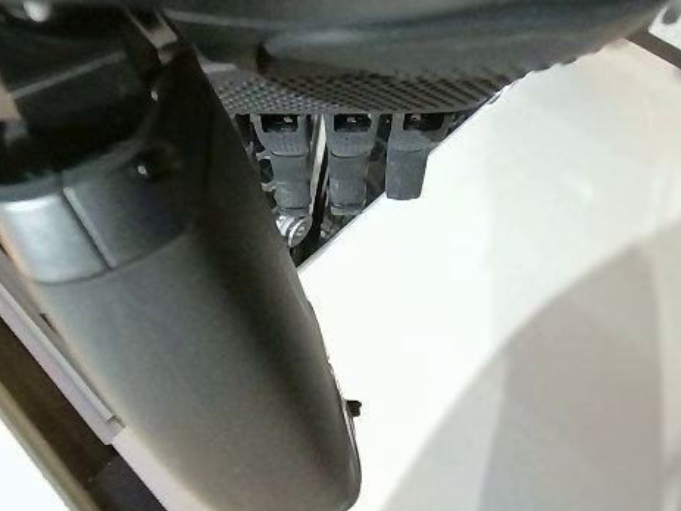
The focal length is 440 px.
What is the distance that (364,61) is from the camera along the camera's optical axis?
6.4 centimetres

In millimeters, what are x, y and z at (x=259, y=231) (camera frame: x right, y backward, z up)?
(-12, -65, 3)

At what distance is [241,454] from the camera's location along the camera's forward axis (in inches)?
2.80

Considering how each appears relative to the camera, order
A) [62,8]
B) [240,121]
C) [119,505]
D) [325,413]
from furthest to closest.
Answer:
[119,505]
[240,121]
[325,413]
[62,8]

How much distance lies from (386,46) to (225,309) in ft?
0.13

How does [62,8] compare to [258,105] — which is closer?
[62,8]

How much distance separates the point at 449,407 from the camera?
12.28 inches

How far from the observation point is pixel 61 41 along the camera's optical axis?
5.0cm

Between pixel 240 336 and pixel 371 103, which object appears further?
pixel 371 103

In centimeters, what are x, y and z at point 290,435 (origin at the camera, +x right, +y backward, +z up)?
(-0.9, -7.4, -3.1)

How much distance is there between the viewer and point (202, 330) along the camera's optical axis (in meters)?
0.06

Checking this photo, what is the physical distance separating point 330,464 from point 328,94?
2.69 inches

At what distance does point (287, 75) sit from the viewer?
0.223 ft

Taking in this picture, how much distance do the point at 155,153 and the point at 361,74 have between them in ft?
0.11

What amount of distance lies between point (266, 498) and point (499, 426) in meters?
0.27

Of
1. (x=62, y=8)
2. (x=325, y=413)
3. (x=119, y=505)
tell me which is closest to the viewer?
(x=62, y=8)

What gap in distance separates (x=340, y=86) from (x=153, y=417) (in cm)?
6.1

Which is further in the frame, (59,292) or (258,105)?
(258,105)

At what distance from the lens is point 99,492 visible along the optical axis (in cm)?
21.9

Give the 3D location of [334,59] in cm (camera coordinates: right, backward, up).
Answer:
(-0.1, -6.3, 2.6)

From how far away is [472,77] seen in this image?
2.86 inches

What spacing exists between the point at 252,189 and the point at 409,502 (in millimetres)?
257

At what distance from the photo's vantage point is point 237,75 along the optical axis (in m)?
0.08
